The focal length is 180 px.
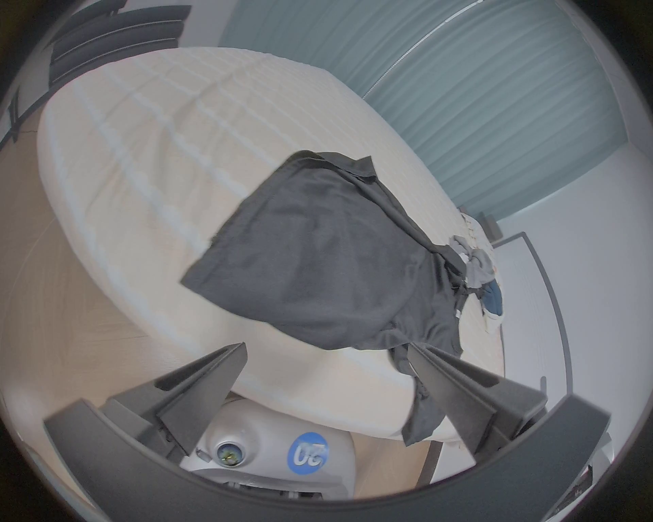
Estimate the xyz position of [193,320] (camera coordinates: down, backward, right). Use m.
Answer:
(0.047, -0.115, -0.103)

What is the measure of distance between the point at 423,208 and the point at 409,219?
0.214 m

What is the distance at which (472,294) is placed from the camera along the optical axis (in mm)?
591

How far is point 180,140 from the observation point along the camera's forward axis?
15.1cm

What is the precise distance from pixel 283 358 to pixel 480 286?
26.43 inches

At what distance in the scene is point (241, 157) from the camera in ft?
0.644

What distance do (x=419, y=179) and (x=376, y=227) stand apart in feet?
1.967

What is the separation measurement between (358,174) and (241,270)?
28.2 centimetres

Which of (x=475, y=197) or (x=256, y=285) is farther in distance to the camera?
(x=475, y=197)

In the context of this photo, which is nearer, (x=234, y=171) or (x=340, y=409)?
(x=340, y=409)

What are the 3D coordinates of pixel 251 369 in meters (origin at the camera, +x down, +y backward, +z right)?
(0.091, -0.127, -0.062)

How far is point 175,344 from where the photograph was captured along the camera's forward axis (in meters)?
0.102

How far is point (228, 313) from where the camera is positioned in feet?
0.429

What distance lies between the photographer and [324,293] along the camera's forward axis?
0.178 metres

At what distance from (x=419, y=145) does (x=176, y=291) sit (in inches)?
67.34

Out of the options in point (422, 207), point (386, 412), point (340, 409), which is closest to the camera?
point (340, 409)

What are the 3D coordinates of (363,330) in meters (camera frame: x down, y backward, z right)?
(0.080, -0.191, 0.043)

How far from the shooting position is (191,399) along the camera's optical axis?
4.3 cm

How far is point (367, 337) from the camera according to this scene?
0.192 meters

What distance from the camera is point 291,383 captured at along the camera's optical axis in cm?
13.9

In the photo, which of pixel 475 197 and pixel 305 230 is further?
pixel 475 197

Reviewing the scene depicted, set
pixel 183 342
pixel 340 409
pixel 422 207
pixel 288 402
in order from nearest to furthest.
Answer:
pixel 183 342 → pixel 288 402 → pixel 340 409 → pixel 422 207

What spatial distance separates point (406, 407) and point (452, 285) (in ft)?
1.171
